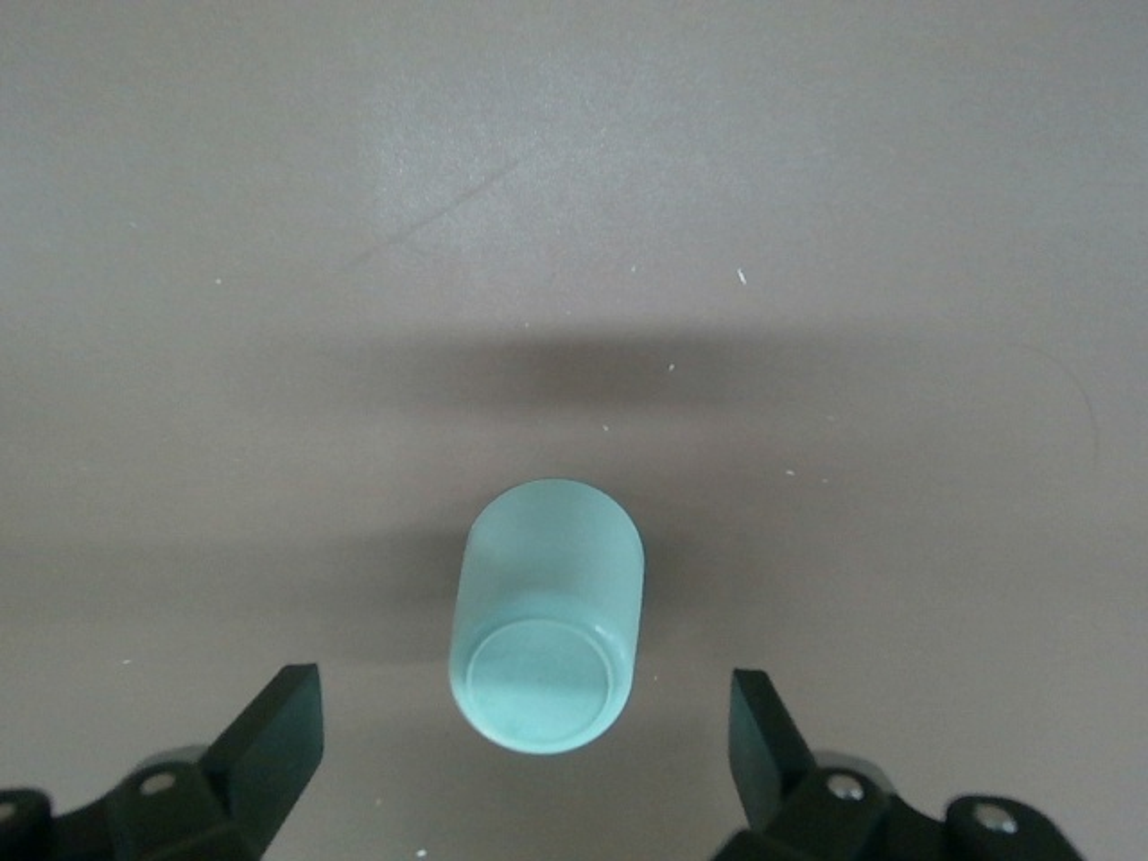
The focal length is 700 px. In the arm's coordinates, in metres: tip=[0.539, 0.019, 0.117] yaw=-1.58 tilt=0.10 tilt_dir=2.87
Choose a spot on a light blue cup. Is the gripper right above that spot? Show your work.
Light blue cup: at (544, 644)
Spot straight below the gripper: (542, 618)
Gap right in the picture ~ 0.000 m
Gap up in the picture ~ -0.008 m
Picture right, in the arm's axes = (cos(yaw), sin(yaw)) = (cos(-1.58), sin(-1.58)) = (-0.009, -1.000)
Picture up, in the arm's axes = (-sin(yaw), cos(yaw)) = (1.000, -0.009)
Move = gap right * picture right + gap up * picture up = 0.000 * (-0.009, -1.000) + (-0.008) * (1.000, -0.009) = (-0.008, 0.000) m
Target = tip + move = (0.539, 0.019) + (-0.008, 0.000) = (0.531, 0.019) m
Distance to move = sqrt((-0.008)**2 + 0.000**2) = 0.008 m
Lined up (within 0.02 m)? 0.008 < 0.02, so yes
